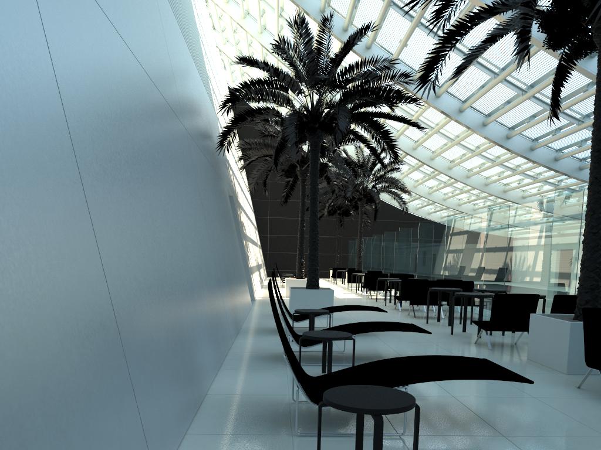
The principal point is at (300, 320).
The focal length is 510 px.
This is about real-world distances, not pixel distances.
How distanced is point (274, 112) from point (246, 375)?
25.6 feet

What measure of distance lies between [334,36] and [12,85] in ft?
57.8

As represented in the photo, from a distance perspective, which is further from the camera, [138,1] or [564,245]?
[564,245]

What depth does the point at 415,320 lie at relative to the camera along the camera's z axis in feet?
38.0

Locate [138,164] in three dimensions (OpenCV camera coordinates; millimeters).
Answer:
(-1298, -1243, 4092)

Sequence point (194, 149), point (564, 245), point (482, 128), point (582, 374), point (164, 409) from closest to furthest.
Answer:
1. point (164, 409)
2. point (582, 374)
3. point (194, 149)
4. point (564, 245)
5. point (482, 128)

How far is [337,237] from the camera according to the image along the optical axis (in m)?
33.4

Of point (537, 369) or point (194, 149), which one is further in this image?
point (194, 149)

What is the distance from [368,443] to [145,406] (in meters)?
1.62

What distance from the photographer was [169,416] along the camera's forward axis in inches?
138

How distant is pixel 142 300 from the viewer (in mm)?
3414

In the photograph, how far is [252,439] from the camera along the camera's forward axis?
378 cm

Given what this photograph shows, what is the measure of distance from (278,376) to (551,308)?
470cm

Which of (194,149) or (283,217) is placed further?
(283,217)

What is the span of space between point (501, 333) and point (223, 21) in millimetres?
23218

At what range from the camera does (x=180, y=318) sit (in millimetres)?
4499

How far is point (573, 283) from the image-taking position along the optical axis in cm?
901

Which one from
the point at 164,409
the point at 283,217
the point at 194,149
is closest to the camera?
the point at 164,409

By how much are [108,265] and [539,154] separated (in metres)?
18.6

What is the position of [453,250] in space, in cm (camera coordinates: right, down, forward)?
(437, -198, 1456)

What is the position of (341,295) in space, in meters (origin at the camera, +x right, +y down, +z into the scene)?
(1.57, -0.96, 19.63)

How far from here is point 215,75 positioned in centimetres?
2047

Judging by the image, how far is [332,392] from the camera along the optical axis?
10.4ft
